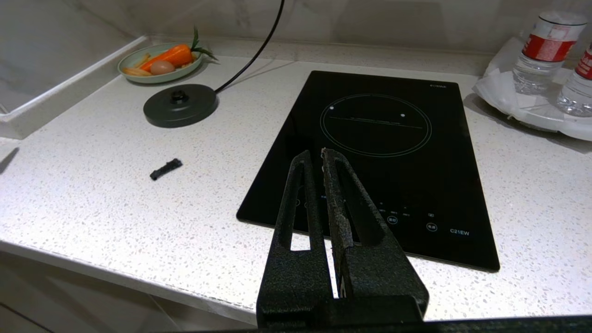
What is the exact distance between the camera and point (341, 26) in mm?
667

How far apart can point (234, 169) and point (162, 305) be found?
247 millimetres

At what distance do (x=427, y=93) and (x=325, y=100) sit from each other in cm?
20.3

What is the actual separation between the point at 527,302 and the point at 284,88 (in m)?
0.52

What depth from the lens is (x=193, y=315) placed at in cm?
46.1

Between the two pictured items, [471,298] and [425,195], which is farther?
[425,195]

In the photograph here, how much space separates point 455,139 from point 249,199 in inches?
13.44

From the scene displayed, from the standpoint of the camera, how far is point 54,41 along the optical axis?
0.58 metres

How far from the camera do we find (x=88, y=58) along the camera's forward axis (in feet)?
2.15

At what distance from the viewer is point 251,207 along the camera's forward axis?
397 millimetres

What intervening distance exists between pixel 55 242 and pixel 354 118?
1.562ft

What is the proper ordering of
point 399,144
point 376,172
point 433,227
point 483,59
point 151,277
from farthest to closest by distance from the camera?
point 483,59
point 399,144
point 376,172
point 433,227
point 151,277

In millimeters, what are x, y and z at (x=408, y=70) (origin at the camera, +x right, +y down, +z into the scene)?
(249, -218, 661)

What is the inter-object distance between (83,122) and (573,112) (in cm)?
86.5

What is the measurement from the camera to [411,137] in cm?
48.8

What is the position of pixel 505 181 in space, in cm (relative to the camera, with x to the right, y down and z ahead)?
(29.5, 1.8, 41.6)

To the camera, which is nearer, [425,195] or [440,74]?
[425,195]

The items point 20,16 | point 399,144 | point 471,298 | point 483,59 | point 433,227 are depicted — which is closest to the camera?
point 471,298

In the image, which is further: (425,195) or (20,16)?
(20,16)

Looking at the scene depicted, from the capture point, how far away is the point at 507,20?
57.3 centimetres

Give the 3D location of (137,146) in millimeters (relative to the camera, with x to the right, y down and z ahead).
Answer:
(-274, -37, 512)

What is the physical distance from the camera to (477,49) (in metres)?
0.62

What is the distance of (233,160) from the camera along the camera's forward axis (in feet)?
1.56
